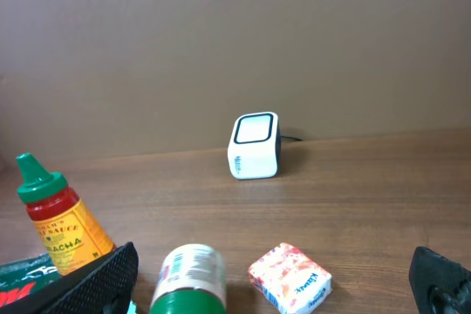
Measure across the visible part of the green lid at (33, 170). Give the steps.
True size ≈ 4.6 cm
Endpoints: (25, 153), (46, 196)
Size in the image = sqrt((46 - 25)^2 + (196 - 153)^2) = 48 px
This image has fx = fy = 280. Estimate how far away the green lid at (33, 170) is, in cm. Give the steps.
Depth = focal length * true size / size in the image = 280 * 4.6 / 48 = 26.8 cm
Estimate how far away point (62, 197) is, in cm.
28.7
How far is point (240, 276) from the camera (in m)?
0.32
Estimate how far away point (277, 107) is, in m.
0.61
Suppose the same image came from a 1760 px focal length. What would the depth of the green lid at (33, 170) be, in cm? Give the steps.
Depth = focal length * true size / size in the image = 1760 * 4.6 / 48 = 168.7 cm
